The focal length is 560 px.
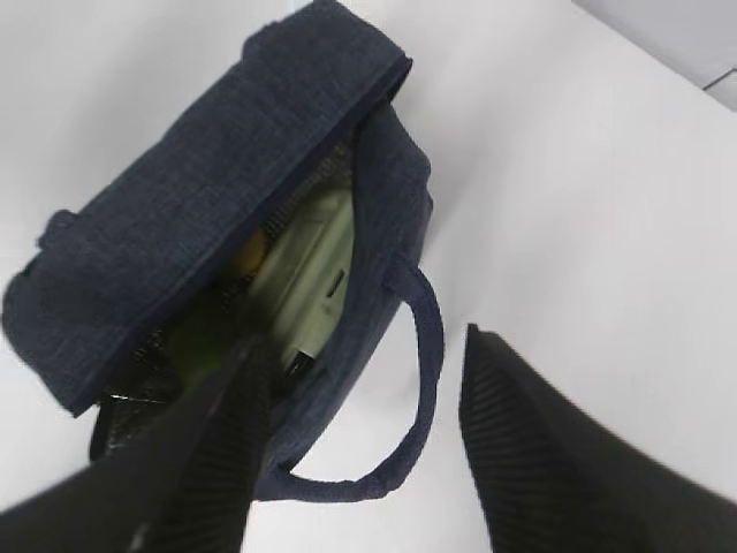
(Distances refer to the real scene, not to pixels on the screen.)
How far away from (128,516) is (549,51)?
1.536 ft

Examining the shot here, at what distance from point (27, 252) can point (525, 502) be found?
0.420 meters

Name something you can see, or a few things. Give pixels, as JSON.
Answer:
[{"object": "bag", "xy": [220, 196]}, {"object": "lid", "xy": [312, 278]}]

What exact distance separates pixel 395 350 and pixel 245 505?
1.050 feet

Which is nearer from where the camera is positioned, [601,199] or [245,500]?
[245,500]

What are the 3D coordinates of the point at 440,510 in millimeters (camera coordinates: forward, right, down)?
(406, 50, 182)

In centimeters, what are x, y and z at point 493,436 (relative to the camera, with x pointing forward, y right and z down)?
(10.0, 2.1, 3.2)

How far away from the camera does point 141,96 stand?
42.6 cm

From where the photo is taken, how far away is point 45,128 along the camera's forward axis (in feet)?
1.373

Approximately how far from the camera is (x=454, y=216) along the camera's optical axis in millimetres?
433

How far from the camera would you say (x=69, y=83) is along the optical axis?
0.423 metres

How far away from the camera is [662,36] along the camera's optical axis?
1.475ft

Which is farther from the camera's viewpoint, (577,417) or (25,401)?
(25,401)

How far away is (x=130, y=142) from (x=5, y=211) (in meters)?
0.099

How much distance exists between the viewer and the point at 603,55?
0.458m

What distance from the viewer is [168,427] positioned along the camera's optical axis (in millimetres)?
82

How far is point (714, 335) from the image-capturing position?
0.433 metres

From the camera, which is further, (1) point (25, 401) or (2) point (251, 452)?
(1) point (25, 401)
